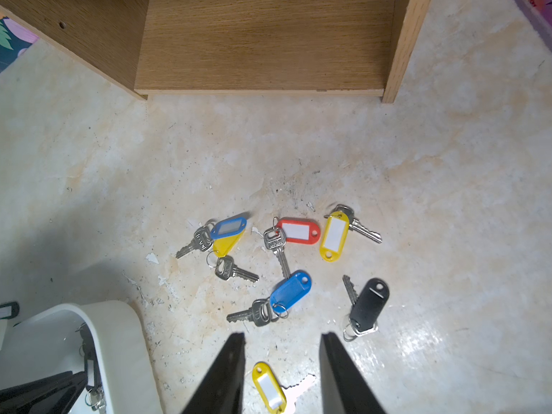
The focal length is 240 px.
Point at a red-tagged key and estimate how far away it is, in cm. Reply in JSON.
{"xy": [301, 230], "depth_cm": 25.5}
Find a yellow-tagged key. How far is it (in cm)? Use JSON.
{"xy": [337, 221], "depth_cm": 24.4}
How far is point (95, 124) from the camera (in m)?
0.354
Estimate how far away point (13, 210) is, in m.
0.391
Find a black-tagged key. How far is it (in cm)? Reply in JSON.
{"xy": [373, 297], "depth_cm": 23.2}
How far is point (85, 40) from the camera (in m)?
0.246
